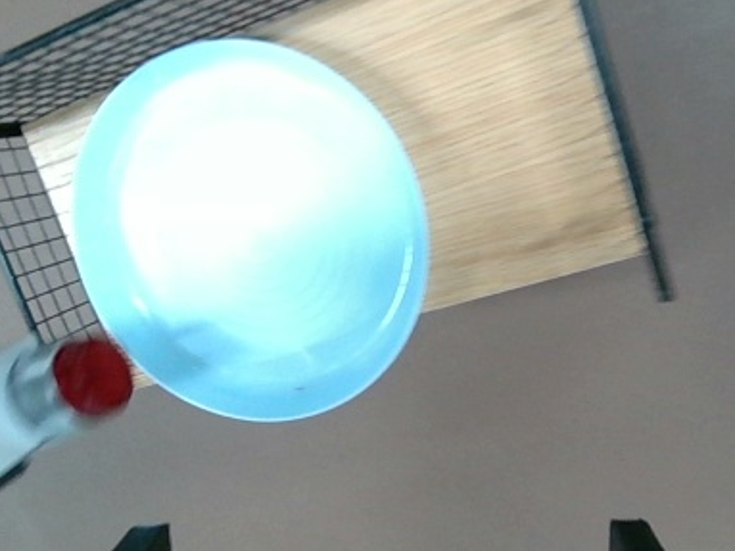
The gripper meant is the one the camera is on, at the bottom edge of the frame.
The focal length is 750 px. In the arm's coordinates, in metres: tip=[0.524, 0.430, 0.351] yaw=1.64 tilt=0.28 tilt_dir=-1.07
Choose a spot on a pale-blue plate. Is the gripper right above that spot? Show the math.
Pale-blue plate: at (248, 229)
Where the gripper would land: (552, 234)
Error right in the image ≈ -0.134 m
Error up in the image ≈ 0.029 m
Image right, in the arm's axes = (cos(yaw), sin(yaw)) = (cos(1.64), sin(1.64)) = (-0.069, 0.998)
Image up, in the arm's axes = (-sin(yaw), cos(yaw)) = (-0.998, -0.069)
Move = error right × image right + error up × image up = -0.134 × (-0.069, 0.998) + 0.029 × (-0.998, -0.069) = (-0.020, -0.136) m
Goal = tip + move = (0.524, 0.430) + (-0.020, -0.136) = (0.504, 0.294) m
Distance to move = √((-0.020)² + (-0.136)²) = 0.137 m
Lined up (within 0.02 m)? 0.137 ≥ 0.02, so no
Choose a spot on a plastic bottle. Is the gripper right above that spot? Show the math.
Plastic bottle: at (16, 400)
Where the gripper would land: (552, 234)
Error right in the image ≈ -0.199 m
Error up in the image ≈ -0.029 m
Image right, in the arm's axes = (cos(yaw), sin(yaw)) = (cos(1.64), sin(1.64)) = (-0.069, 0.998)
Image up, in the arm's axes = (-sin(yaw), cos(yaw)) = (-0.998, -0.069)
Move = error right × image right + error up × image up = -0.199 × (-0.069, 0.998) + (-0.029) × (-0.998, -0.069) = (0.043, -0.197) m
Goal = tip + move = (0.524, 0.430) + (0.043, -0.197) = (0.567, 0.233) m
Distance to move = √(0.043² + (-0.197)²) = 0.202 m
Lined up (within 0.02 m)? 0.202 ≥ 0.02, so no
